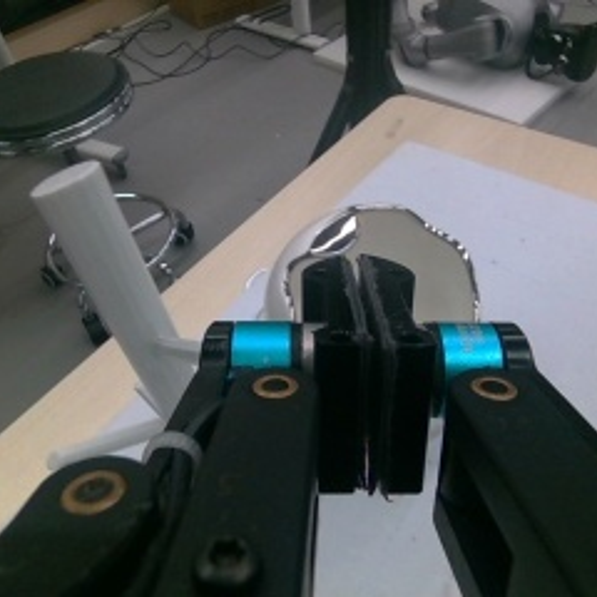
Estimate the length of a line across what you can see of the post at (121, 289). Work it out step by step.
Actual size ≈ 1.9 cm
Edge pixels: (96, 304), (150, 274)
Size in the image = √((150 − 96)² + (304 − 274)²) = 62 px
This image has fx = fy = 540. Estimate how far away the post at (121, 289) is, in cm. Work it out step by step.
Depth = focal length × actual size / size in the image = 540 × 1.9 / 62 = 16.5 cm
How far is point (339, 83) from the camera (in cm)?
194.7
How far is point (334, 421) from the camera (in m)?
0.086
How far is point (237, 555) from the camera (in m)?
0.049
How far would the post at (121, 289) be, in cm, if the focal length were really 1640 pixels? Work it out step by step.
Depth = focal length × actual size / size in the image = 1640 × 1.9 / 62 = 50.3 cm
